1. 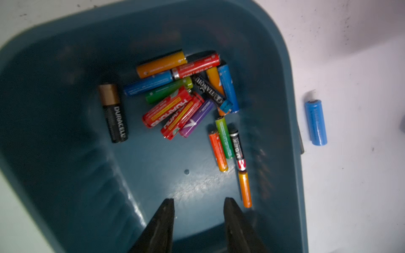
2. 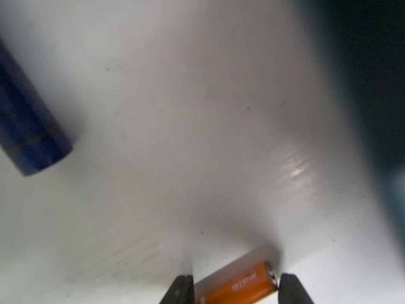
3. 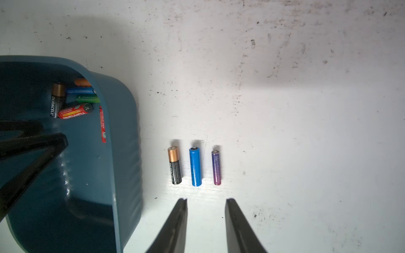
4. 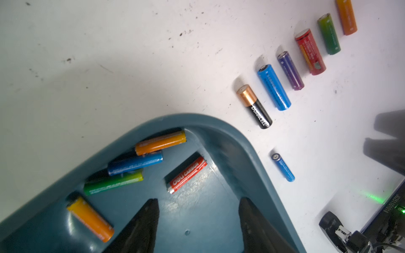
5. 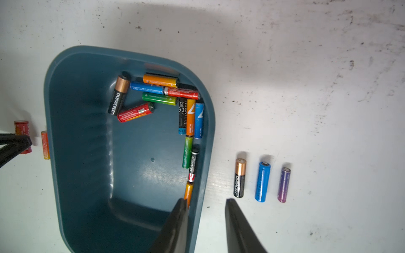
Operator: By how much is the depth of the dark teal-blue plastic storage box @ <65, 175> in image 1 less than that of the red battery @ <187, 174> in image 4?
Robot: 0.039 metres
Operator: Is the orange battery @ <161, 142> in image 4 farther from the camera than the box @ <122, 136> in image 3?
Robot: no
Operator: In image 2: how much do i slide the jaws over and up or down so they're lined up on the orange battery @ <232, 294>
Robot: 0.003 metres left, 0.003 metres down
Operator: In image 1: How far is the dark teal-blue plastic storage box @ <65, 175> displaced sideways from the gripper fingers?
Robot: 0.091 metres left
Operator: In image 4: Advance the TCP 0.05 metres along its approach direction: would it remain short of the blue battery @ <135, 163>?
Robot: no
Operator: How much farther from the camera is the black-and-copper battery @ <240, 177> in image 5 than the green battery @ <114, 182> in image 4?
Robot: 0.066 metres
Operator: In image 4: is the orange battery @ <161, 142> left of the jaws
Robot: yes
